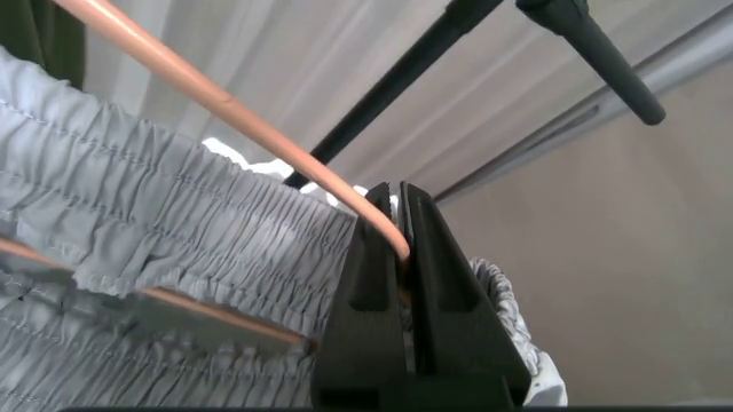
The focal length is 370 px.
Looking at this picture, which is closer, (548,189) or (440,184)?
(548,189)

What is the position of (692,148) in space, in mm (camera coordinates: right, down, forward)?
(840, -145, 915)

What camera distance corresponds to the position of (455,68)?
3.423 ft

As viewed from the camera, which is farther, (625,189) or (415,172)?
(415,172)

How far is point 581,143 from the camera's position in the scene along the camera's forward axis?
1.14 meters

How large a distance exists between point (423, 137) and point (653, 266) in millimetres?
763

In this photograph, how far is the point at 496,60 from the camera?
3.397 feet

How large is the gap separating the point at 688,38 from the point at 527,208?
608 millimetres

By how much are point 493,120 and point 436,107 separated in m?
0.23

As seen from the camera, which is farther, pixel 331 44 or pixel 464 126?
pixel 464 126

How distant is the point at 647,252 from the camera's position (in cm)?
93.9

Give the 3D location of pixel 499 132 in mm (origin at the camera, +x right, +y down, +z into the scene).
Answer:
(493, -262, 1313)

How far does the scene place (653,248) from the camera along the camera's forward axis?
0.93 meters

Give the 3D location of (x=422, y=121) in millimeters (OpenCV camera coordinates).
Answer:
(198, -277, 1223)

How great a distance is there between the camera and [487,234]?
1.33 meters

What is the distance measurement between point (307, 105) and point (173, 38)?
0.38 meters

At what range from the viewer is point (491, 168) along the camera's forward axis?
137.1 centimetres

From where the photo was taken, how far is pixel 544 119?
1.26m

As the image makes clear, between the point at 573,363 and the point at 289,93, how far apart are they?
3.663ft

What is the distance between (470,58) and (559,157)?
0.45 meters

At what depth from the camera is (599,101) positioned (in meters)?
1.14
